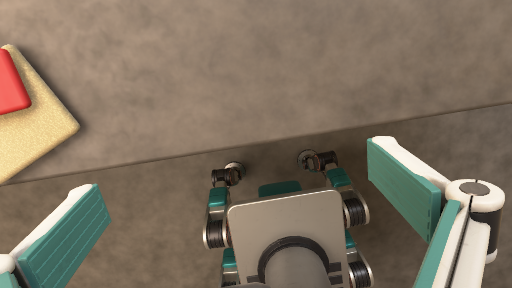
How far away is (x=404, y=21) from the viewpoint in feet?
1.611

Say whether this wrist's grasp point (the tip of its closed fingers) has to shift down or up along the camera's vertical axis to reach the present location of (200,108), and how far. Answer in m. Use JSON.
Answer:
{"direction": "up", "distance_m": 0.078}

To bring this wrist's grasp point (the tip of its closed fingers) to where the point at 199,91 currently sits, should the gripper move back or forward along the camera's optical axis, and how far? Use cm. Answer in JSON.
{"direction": "forward", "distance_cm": 33.7}

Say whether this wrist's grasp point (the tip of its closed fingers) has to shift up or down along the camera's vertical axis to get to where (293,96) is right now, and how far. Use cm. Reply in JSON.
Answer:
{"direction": "up", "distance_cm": 9.8}

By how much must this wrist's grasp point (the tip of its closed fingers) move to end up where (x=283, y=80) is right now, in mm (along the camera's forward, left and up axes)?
(337, -56, 123)

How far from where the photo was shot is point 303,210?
2.677 ft

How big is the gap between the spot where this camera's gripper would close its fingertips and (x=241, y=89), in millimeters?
356

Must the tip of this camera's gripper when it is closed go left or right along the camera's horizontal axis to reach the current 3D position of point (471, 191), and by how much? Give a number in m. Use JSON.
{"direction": "right", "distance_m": 0.084}

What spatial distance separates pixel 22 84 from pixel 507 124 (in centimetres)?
169.1

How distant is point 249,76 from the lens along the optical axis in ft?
1.657

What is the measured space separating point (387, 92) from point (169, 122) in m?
0.365

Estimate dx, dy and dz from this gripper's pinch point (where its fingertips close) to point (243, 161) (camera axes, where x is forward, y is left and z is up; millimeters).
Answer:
(1188, 43, -56)

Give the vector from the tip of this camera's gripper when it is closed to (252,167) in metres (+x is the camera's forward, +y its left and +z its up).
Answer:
(1.197, 0.004, -0.083)

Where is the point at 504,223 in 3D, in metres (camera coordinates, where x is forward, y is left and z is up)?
(1.490, -1.181, -0.378)

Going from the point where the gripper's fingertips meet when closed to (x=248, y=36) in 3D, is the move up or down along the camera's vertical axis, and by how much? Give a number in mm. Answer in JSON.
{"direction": "up", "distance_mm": 187}

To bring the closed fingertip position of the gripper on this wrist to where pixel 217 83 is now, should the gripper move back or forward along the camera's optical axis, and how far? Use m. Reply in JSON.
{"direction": "forward", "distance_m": 0.335}

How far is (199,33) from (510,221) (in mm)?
1725

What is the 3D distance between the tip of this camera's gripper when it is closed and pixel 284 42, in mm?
373

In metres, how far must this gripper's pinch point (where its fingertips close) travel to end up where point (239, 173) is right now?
1.129

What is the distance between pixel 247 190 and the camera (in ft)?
4.583
